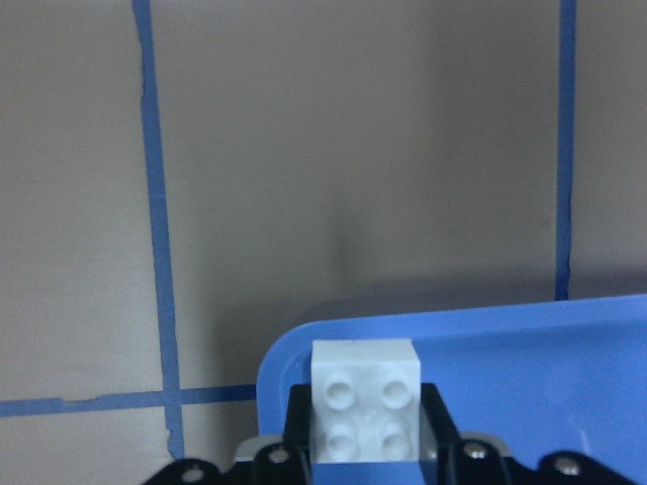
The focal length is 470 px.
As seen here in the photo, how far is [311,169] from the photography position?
27.4cm

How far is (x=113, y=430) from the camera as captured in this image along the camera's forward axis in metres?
0.283

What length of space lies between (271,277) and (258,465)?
0.174 metres

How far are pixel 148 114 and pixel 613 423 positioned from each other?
342mm

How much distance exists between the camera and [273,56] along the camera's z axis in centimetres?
26.6

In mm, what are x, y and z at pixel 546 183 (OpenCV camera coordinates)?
(132, -37, 282)

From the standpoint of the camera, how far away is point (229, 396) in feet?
0.935

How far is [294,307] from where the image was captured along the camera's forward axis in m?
0.281

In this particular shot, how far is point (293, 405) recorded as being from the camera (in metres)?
0.141

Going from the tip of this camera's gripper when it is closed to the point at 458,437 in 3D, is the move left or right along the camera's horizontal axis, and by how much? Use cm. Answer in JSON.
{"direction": "right", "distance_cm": 2.2}

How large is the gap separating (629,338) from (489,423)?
0.336 feet

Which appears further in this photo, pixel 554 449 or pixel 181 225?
pixel 554 449

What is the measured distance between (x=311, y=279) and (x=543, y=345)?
0.488 feet

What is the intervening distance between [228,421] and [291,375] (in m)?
0.059

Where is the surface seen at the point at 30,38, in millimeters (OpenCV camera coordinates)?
(-163, -114, 258)

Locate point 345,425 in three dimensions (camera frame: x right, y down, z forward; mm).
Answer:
(6, 57, 147)

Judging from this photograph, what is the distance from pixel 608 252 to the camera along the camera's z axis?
0.945ft

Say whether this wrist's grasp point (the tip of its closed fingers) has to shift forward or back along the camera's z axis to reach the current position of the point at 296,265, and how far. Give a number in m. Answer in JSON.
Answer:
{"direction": "forward", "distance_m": 0.119}

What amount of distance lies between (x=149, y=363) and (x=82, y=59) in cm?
17.8

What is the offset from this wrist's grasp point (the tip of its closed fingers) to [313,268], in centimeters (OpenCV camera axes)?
(-2.0, -4.3, 11.9)

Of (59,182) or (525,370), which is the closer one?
(59,182)

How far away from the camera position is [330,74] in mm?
269

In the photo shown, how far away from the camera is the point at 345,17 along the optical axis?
10.47 inches

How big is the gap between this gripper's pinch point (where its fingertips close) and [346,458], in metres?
0.018

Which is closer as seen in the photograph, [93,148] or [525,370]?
[93,148]
